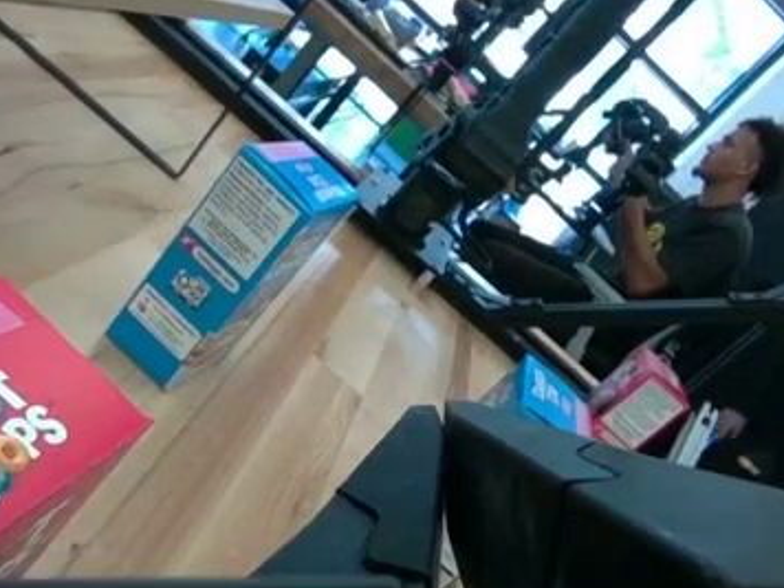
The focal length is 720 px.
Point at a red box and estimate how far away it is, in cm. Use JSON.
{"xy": [641, 397], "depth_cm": 59.1}
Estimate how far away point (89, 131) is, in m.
0.49
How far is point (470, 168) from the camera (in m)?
0.72
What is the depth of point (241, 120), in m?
0.73
